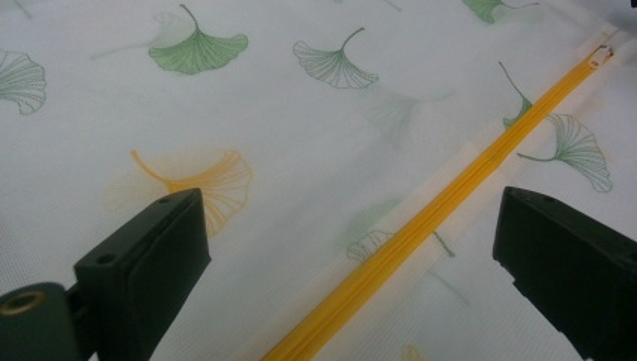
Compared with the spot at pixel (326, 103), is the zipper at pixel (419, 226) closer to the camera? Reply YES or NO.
YES

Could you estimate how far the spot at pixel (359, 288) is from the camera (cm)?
around 13.9 centimetres

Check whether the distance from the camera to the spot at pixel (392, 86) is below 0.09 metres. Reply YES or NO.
NO

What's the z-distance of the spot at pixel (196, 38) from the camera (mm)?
around 196 millimetres

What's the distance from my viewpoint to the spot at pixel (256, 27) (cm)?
around 20.8 centimetres

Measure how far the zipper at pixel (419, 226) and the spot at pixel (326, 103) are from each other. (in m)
around 0.085 metres

